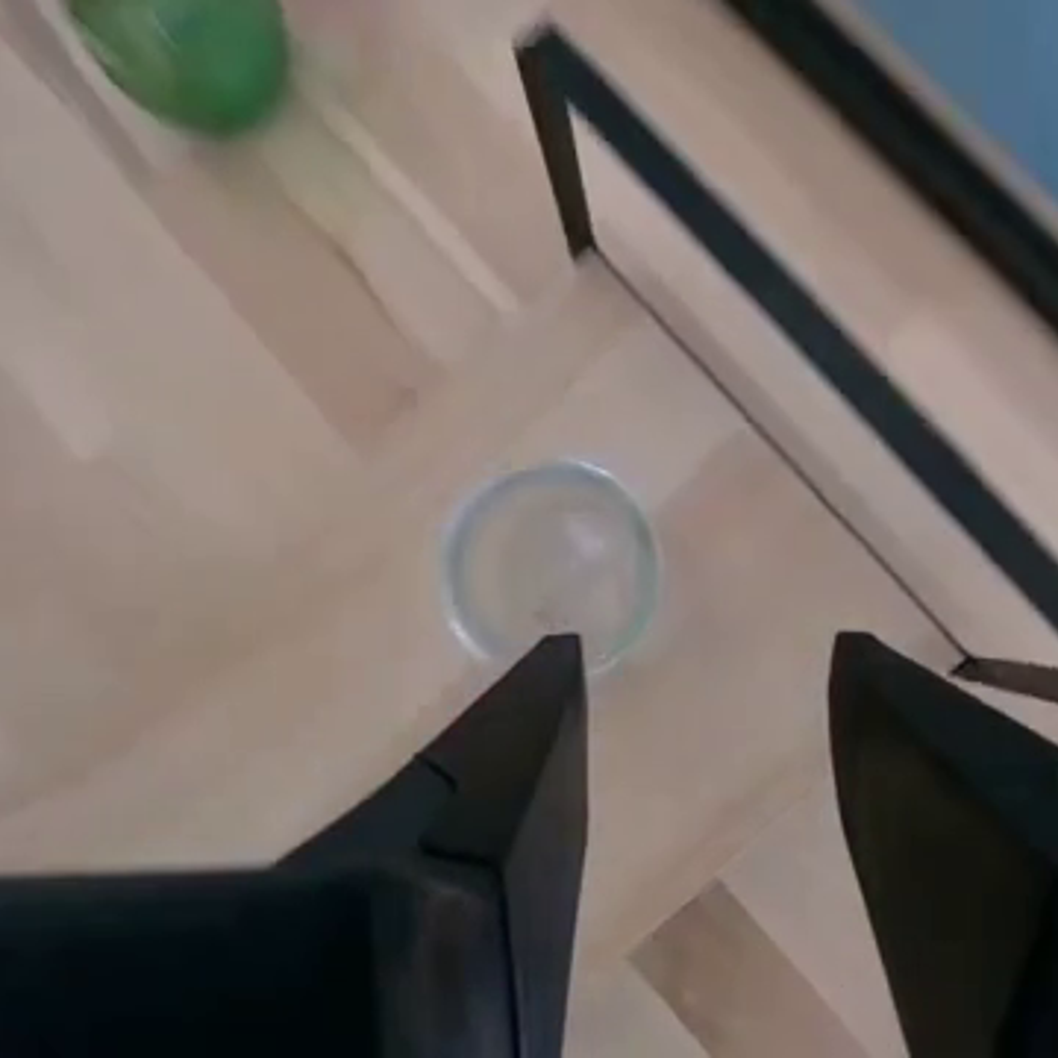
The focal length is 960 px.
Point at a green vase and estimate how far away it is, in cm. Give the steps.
Location: (189, 54)
Edges: (104, 69), (289, 69)
Size in the image = 289 - 104 = 185 px
Real size ~ 7.0 cm
Distance from the camera = focal length * real size / size in the image = 960 * 7.0 / 185 = 36.3 cm
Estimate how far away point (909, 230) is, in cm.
38.6
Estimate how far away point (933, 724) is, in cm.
8.2
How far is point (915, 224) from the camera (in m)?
0.386
